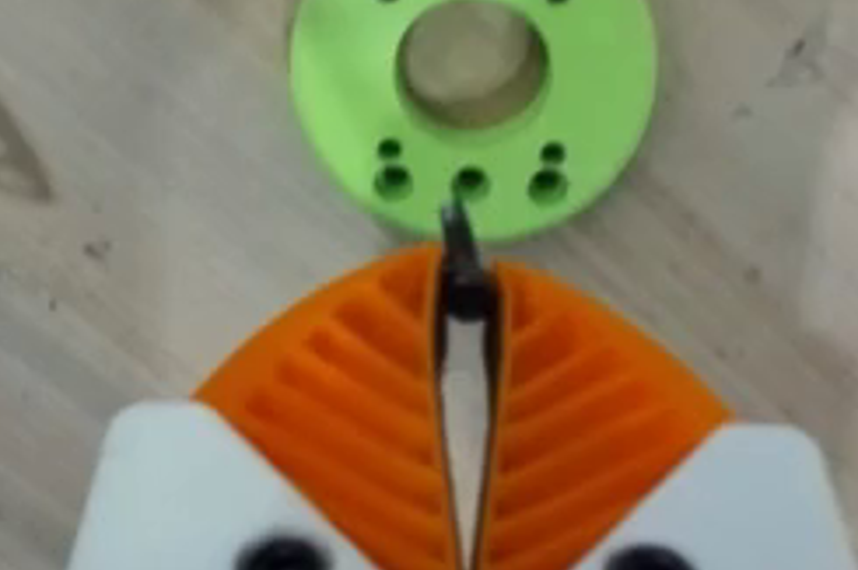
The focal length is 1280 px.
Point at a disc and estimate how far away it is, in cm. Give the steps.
Pixel: (471, 61)
Edge pixels: (292, 62), (656, 62)
Span in pixels = 656 - 292 = 364 px
True span: about 8.8 cm
Distance = focal length * true span / span in pixels = 1280 * 8.8 / 364 = 30.9 cm
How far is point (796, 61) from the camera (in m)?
0.322
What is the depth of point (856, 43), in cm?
32.0
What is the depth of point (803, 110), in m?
0.326
